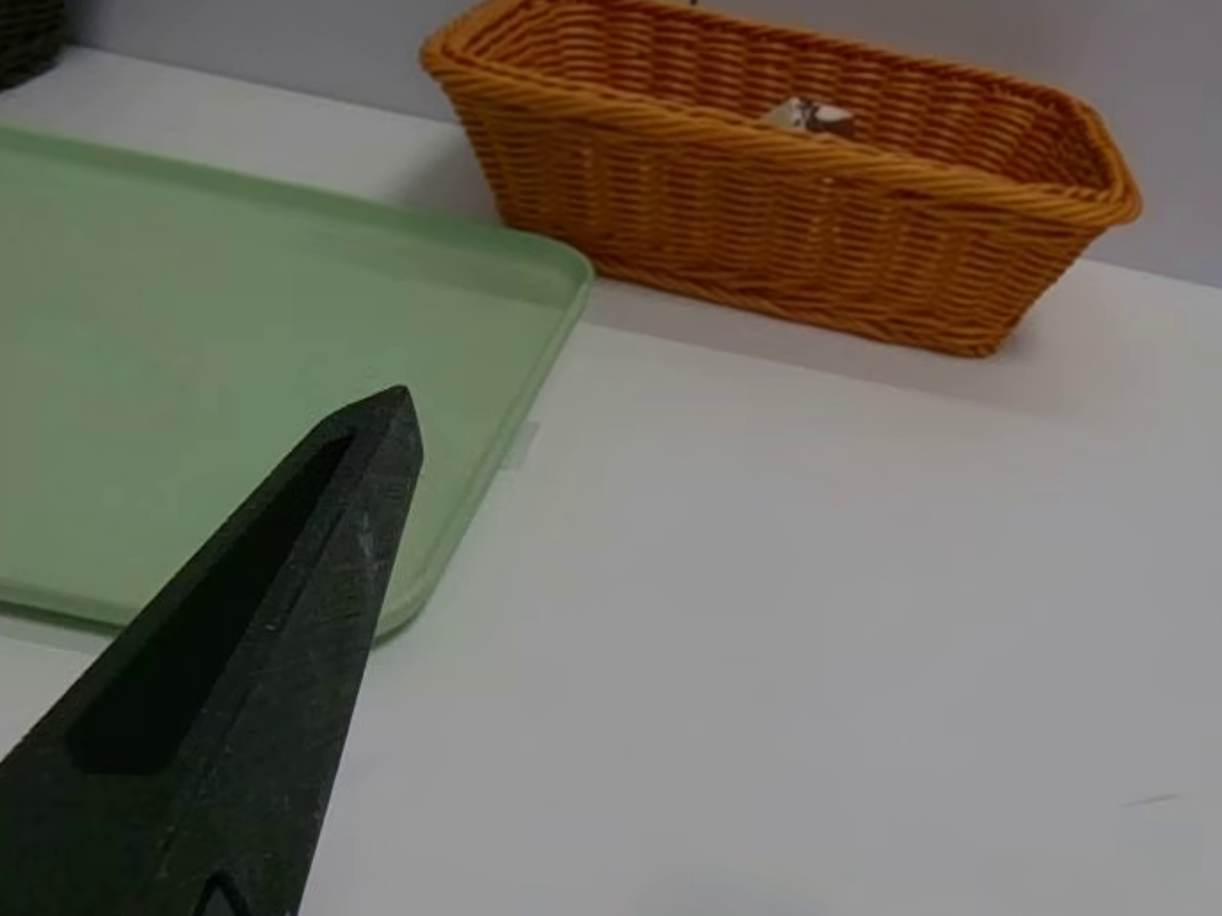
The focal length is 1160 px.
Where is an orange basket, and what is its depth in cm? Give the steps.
Pixel: (893, 232)
Edge pixels: (450, 99), (1091, 240)
Span in pixels = sqrt((1091 - 450)^2 + (240 - 99)^2) = 656 px
Actual span ≈ 25.5 cm
Distance from the camera = focal length * actual span / span in pixels = 1160 * 25.5 / 656 = 45.1 cm
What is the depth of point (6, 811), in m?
0.068
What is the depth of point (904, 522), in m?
0.387
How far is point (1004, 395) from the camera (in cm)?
48.1
